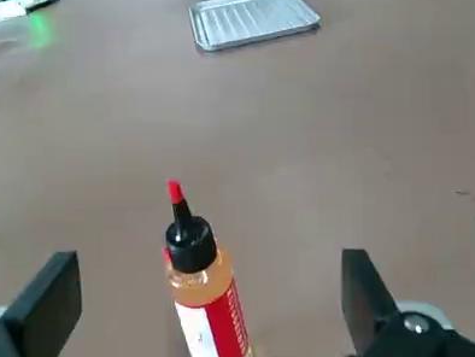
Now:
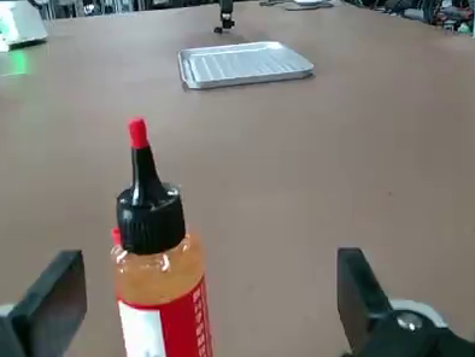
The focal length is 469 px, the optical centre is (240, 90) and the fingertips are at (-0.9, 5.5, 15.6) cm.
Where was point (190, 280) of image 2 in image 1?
[224, 285]
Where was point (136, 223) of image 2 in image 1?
[182, 254]
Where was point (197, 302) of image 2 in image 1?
[230, 296]
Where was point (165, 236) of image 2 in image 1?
[203, 260]
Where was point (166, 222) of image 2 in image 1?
[203, 250]
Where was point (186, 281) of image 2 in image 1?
[221, 287]
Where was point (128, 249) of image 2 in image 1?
[177, 269]
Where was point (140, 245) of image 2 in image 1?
[186, 268]
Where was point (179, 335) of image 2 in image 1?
[219, 322]
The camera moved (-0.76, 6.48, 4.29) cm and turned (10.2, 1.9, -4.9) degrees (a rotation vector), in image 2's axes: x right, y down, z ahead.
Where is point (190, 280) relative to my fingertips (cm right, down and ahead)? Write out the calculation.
Match in image 1: (224, 285)
Lens distortion: small
Without the rotation = (224, 285) rotated by (-10.2, -1.9, 4.9) degrees = (184, 389)
Shift in y = 389 - 280 = 109 px
Pixels from centre = 389 - 90 = 299 px
Depth = (focal length * move down - pixels from centre * move ahead) / shift = (469 * 6.48 - 299 * 4.29) / 109 = (3039.12 - 1282.71) / 109 = 1756.41 / 109 = 16.1 cm
Right of the camera = (x - centre x) * depth / focal length = (190 - 240) * 16.1 / 469 = -1.7 cm
Down from the camera = (y - centre y) * depth / focal length = (280 - 90) * 16.1 / 469 = 6.5 cm
From the fingertips = (right, down, depth) - fingertips = (-1.7, 6.5, 16.1) - (-0.9, 5.5, 15.6) = (-0.8, 1.0, 0.5) cm
Would the fingertips close on that exact spot? maybe
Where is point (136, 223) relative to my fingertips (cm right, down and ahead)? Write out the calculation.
Match in image 1: (182, 254)
Lens distortion: small
Without the rotation = (182, 254) rotated by (-10.2, -1.9, 4.9) degrees = (142, 349)
Shift in y = 349 - 223 = 126 px
Pixels from centre = 349 - 90 = 259 px
Depth = (focal length * move down - pixels from centre * move ahead) / shift = (469 * 6.48 - 259 * 4.29) / 126 = (3039.12 - 1111.11) / 126 = 1928.01 / 126 = 15.3 cm
Right of the camera = (x - centre x) * depth / focal length = (136 - 240) * 15.3 / 469 = -3.4 cm
Down from the camera = (y - centre y) * depth / focal length = (223 - 90) * 15.3 / 469 = 4.3 cm
From the fingertips = (right, down, depth) - fingertips = (-3.4, 4.3, 15.3) - (-0.9, 5.5, 15.6) = (-2.5, -1.2, -0.3) cm
Would the fingertips close on that exact spot? maybe
